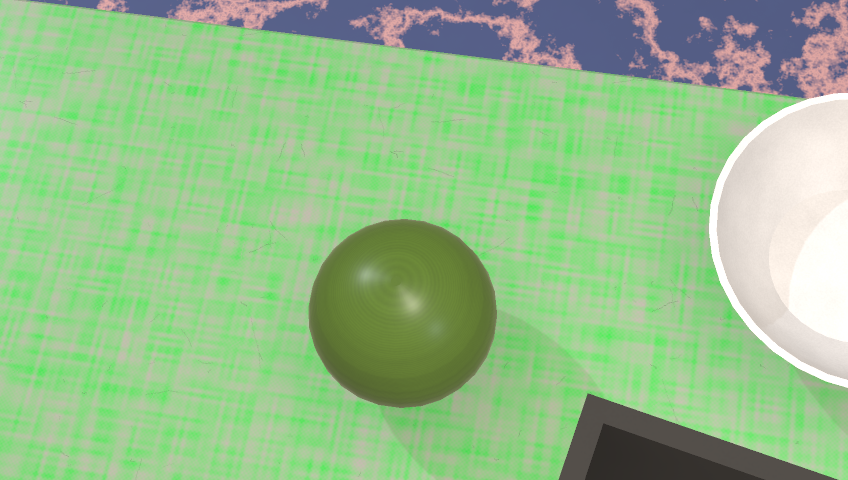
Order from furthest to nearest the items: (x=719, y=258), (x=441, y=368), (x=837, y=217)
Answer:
(x=837, y=217), (x=719, y=258), (x=441, y=368)

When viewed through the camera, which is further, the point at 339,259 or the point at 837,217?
the point at 837,217

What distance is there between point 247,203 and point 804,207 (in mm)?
238

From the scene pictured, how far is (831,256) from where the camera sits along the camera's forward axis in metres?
0.521

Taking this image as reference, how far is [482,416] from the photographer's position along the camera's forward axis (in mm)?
507

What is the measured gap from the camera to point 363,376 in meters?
0.461

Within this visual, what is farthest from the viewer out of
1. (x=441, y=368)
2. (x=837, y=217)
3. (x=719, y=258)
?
(x=837, y=217)

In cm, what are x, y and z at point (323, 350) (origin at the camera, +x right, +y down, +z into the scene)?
(-3.7, 4.1, 47.0)

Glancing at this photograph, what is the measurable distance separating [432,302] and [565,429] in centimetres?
9.1

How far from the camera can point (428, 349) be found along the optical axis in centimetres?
45.3

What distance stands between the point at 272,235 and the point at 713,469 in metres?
0.260

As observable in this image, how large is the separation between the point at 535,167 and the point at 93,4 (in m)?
0.946

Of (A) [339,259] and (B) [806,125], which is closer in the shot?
(A) [339,259]

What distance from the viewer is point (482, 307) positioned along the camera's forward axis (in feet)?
1.530

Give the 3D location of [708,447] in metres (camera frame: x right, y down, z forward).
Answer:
(0.074, 0.054, 0.328)

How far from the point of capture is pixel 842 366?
490 mm

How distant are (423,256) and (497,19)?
2.998ft

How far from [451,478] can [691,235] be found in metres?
0.144

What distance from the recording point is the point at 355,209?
544mm

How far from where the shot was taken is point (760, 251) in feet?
1.706

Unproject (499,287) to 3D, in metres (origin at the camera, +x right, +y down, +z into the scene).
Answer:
(0.032, 0.020, 0.527)

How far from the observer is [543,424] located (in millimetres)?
505

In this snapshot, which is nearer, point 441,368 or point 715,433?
point 441,368
